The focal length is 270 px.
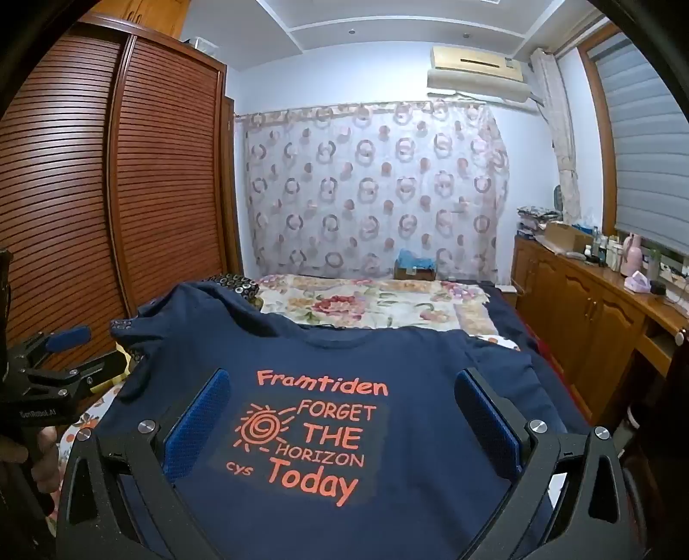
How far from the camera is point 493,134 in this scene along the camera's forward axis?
1704 millimetres

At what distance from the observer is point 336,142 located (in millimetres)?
2032

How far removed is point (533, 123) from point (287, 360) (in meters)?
2.608

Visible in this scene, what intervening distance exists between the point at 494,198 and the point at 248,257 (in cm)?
230.6

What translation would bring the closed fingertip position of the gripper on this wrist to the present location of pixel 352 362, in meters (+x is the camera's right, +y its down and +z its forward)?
(0.014, 0.075, 0.315)

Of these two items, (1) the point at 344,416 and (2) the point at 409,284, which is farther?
(2) the point at 409,284

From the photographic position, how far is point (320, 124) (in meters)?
1.997

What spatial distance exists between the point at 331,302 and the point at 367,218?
1129 millimetres

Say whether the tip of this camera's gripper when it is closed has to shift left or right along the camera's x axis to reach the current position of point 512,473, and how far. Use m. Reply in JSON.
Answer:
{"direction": "right", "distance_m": 0.052}

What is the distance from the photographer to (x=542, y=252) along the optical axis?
5.017 feet

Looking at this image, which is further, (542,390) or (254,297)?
(254,297)

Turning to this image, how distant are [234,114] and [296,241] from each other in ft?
4.761

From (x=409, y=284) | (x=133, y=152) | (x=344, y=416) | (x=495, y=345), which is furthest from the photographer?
(x=409, y=284)

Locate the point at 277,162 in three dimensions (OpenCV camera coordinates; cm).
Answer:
(-59.7, -119.3, 219.1)

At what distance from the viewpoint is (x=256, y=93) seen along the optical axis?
199.0 cm

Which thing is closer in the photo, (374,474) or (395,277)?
(374,474)

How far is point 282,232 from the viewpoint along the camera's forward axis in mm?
2420

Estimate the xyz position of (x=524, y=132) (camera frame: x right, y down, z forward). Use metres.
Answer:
(1.542, -1.384, 1.625)

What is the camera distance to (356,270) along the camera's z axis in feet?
7.821

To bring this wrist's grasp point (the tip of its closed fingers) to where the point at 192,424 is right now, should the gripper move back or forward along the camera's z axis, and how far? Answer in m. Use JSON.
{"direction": "back", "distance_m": 0.049}

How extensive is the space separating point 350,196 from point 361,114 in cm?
73.8

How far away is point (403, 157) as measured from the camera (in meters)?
1.975

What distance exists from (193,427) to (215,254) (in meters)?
1.509

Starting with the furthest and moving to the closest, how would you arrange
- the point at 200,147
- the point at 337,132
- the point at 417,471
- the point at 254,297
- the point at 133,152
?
the point at 337,132, the point at 200,147, the point at 133,152, the point at 254,297, the point at 417,471

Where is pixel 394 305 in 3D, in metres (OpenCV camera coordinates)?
(0.242, 0.050, 1.278)

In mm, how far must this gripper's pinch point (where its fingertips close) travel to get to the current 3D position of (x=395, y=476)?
198

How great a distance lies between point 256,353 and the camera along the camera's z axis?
458 mm
